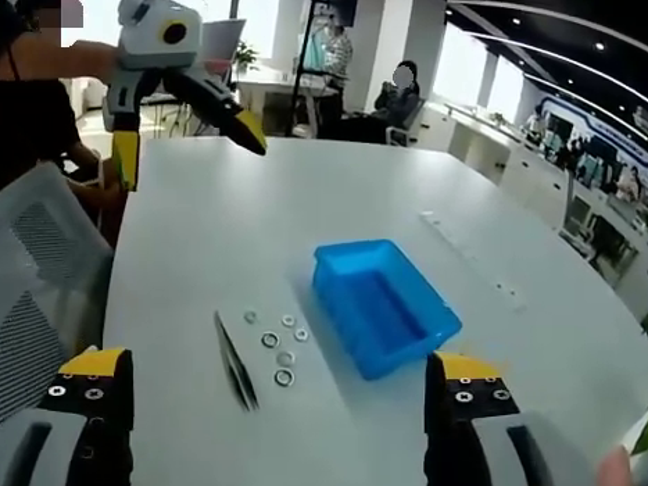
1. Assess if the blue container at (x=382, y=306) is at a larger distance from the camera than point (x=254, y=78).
no
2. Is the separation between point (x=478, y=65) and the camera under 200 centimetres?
no
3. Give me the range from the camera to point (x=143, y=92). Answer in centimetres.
It's about 21.2 centimetres away.
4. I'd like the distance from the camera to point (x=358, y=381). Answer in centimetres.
Close to 27.8 centimetres.
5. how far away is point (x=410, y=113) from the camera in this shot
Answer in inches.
About 90.4 inches from the camera.
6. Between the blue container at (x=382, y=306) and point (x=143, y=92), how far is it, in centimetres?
About 36.7 centimetres apart.
